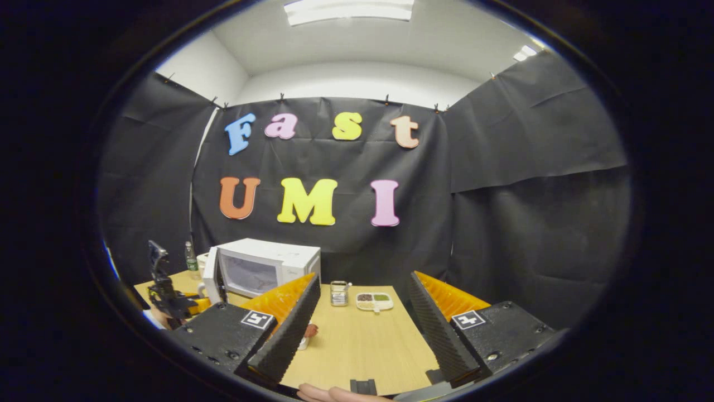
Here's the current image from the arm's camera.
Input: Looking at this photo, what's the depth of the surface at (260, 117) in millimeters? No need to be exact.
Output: 1017
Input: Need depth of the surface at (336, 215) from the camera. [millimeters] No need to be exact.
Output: 1006
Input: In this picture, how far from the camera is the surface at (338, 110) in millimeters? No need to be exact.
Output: 1098
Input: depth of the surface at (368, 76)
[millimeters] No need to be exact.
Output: 1348
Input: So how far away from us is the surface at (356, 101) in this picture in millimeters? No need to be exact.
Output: 1111
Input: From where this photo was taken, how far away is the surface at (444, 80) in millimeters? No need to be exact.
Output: 1370
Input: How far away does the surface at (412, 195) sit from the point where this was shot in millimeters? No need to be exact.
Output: 1021
